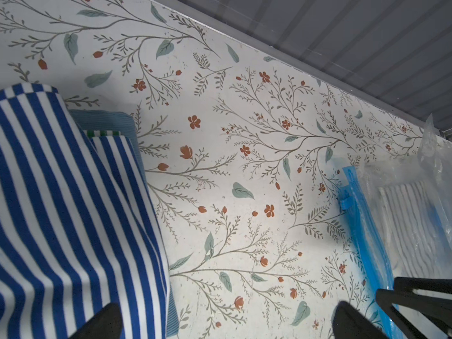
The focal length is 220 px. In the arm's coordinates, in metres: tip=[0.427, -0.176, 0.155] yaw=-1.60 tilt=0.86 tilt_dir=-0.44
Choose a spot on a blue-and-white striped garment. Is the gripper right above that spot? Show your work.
Blue-and-white striped garment: pixel (41, 242)
Going straight down, the gripper lands at: (168, 285)
Offset right in the picture ≈ -0.093 m
Offset up in the picture ≈ 0.031 m
Picture right, in the arm's axes = (cos(yaw), sin(yaw)) = (cos(-1.60), sin(-1.60)) = (-0.029, -1.000)
Picture up, in the arm's axes = (-sin(yaw), cos(yaw)) = (1.000, -0.029)
Move = offset right × picture right + offset up × picture up = -0.093 × (-0.029, -1.000) + 0.031 × (1.000, -0.029) = (0.034, 0.092) m
Target = tip + move = (0.427, -0.176) + (0.034, 0.092) = (0.461, -0.084) m
Distance to move = √(0.034² + 0.092²) = 0.098 m
Lined up (within 0.02 m)? 0.098 ≥ 0.02, so no
